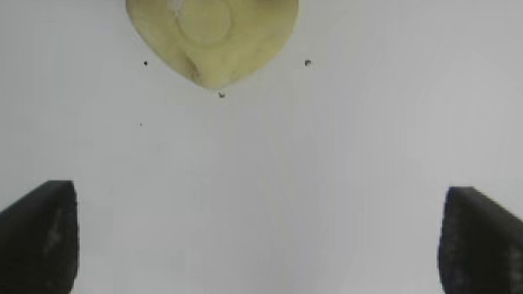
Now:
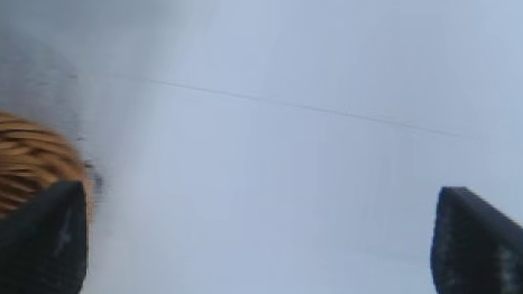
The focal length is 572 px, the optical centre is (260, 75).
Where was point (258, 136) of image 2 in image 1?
out of view
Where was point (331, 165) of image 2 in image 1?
out of view
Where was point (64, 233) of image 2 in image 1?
on the gripper
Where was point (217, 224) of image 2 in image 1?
out of view
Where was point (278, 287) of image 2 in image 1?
out of view
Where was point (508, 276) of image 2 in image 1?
on the gripper
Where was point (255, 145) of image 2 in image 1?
out of view
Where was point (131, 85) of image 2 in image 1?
out of view
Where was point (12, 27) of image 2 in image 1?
out of view
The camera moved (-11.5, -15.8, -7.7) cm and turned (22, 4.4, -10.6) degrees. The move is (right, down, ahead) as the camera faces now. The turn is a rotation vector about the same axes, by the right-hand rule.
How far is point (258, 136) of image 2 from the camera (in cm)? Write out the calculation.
Match in image 1: out of view, so can't triangulate
Depth by eye ≈ 31.9 cm
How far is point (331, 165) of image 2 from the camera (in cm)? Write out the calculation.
Match in image 1: out of view, so can't triangulate
Depth by eye ≈ 31.7 cm
